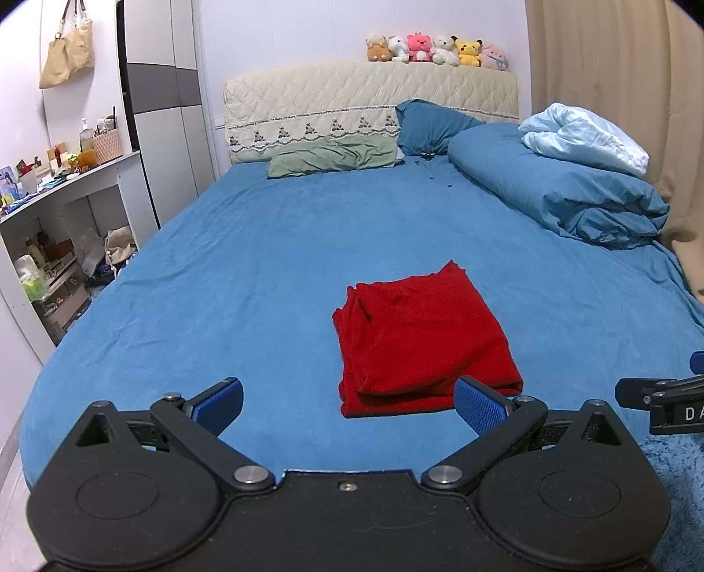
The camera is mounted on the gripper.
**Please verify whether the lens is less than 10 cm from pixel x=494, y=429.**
Yes.

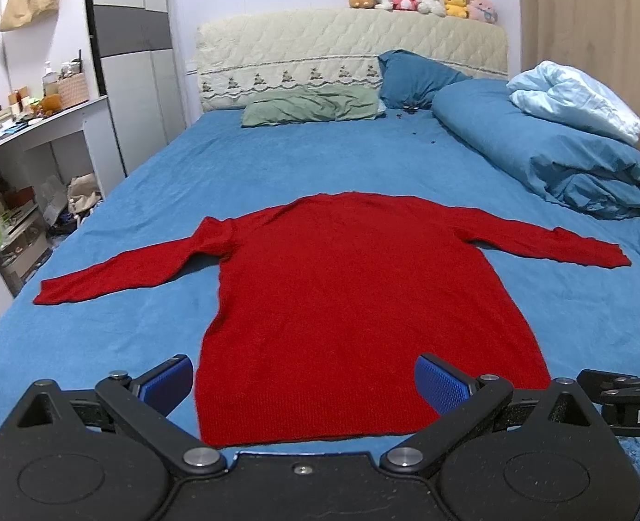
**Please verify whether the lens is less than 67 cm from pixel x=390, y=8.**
No.

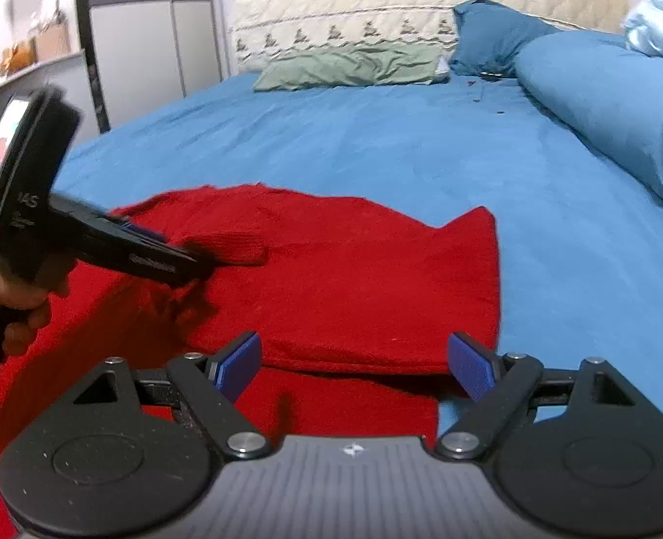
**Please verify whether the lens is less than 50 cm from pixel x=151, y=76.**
No.

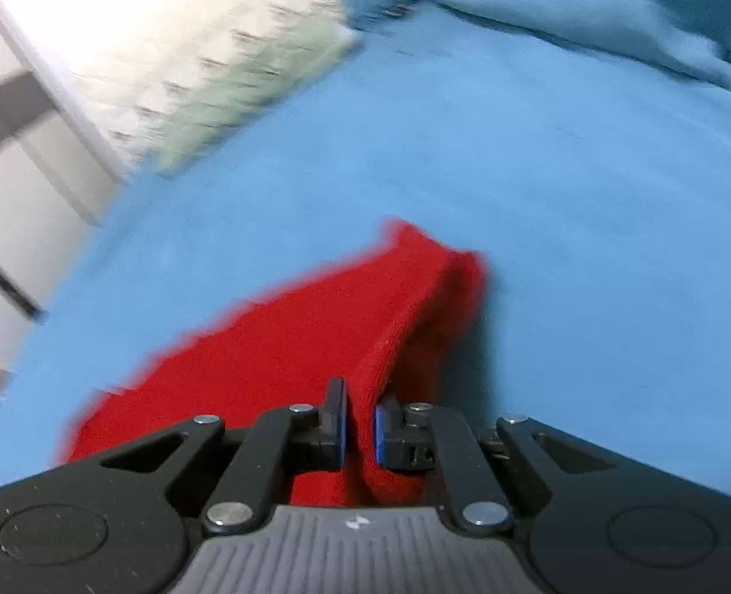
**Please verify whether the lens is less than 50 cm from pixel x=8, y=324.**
No.

